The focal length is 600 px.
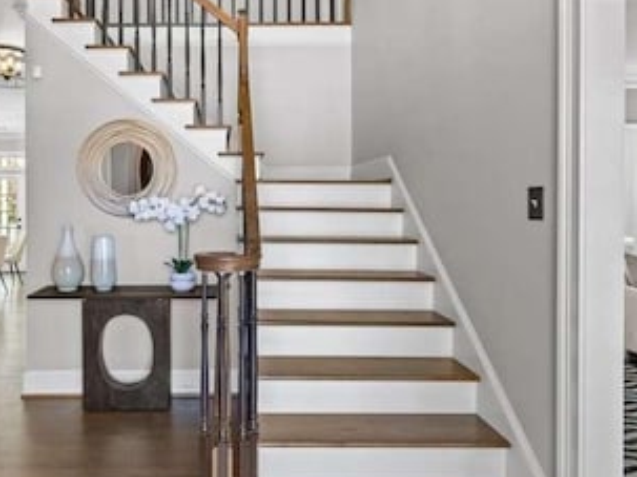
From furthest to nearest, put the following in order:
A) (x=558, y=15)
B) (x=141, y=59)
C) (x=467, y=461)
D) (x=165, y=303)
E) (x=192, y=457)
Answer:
(x=141, y=59) → (x=165, y=303) → (x=192, y=457) → (x=467, y=461) → (x=558, y=15)

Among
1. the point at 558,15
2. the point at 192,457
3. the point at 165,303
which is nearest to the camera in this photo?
the point at 558,15

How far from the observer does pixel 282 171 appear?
5.42 metres

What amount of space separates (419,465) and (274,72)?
3797mm

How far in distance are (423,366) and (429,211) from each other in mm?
941

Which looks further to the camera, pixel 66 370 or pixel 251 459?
pixel 66 370

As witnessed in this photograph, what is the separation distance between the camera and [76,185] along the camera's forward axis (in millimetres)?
4161

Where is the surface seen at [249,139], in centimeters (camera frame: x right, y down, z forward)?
(-40, -56, 331)

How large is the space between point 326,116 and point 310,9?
1.59 m

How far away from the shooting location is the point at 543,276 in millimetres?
2344

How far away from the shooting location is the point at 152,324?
4.01m

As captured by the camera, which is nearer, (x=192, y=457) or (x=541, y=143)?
(x=541, y=143)

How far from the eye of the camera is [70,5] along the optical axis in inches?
163

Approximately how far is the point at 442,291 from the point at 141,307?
1.97m

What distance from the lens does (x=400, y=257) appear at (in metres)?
3.75

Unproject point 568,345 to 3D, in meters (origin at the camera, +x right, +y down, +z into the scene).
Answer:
(0.81, 0.35, 2.19)

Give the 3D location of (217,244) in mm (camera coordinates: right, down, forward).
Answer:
(-761, 41, 4356)

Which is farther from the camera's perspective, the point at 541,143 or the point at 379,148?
the point at 379,148

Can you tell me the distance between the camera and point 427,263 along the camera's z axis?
11.7 feet

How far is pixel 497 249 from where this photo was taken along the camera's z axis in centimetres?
272

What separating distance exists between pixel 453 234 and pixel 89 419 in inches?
98.6

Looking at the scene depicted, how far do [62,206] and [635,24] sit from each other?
4.83 metres

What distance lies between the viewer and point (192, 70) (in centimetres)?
528
